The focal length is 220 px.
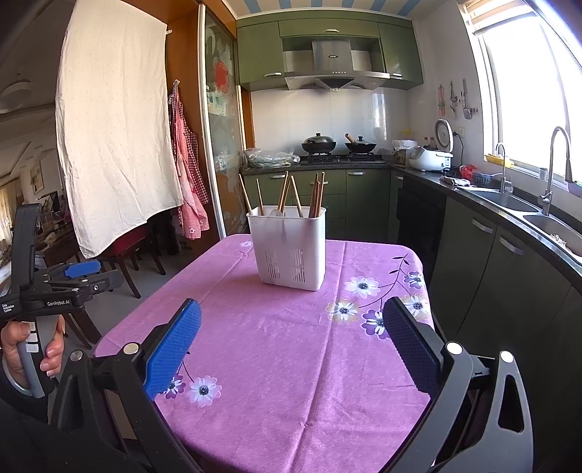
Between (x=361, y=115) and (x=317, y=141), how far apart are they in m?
0.699

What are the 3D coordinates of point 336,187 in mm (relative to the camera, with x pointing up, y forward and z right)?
(444, 1838, 402)

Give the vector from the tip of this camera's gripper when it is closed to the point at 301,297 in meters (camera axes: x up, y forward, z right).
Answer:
(-0.076, 0.301, 0.023)

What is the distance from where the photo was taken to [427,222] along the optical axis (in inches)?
44.38

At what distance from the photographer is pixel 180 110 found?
3.793 feet

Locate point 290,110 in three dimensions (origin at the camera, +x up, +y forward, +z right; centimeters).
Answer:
(134.2, 205.8, 1.4)

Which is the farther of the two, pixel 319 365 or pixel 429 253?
pixel 429 253

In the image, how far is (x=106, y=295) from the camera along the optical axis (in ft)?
5.178

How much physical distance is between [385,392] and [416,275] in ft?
0.977

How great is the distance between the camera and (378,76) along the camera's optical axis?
143.2 centimetres

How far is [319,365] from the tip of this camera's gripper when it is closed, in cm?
21.5

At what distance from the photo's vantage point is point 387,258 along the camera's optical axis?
1.730 ft

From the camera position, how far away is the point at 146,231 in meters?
1.745

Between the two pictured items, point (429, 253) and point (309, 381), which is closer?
point (309, 381)

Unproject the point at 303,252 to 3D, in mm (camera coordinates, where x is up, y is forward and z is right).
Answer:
(-23, 409, 27)

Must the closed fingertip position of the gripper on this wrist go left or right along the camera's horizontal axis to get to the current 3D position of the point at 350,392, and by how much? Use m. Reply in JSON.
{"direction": "right", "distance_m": 0.079}

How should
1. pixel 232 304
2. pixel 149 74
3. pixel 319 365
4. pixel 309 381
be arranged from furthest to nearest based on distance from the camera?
pixel 149 74
pixel 232 304
pixel 319 365
pixel 309 381

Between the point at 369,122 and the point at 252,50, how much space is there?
138.9cm

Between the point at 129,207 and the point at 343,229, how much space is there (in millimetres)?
1702

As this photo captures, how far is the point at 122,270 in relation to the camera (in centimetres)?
145.2

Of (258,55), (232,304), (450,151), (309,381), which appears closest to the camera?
(309,381)

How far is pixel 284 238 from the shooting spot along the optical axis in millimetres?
409

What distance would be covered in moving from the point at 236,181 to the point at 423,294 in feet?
5.543

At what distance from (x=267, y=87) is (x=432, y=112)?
1.641 m

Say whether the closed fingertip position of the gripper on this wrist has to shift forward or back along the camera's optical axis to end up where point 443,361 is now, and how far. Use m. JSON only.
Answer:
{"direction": "back", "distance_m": 0.070}

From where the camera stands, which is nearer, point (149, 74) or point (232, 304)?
point (232, 304)

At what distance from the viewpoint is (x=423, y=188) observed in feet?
3.805
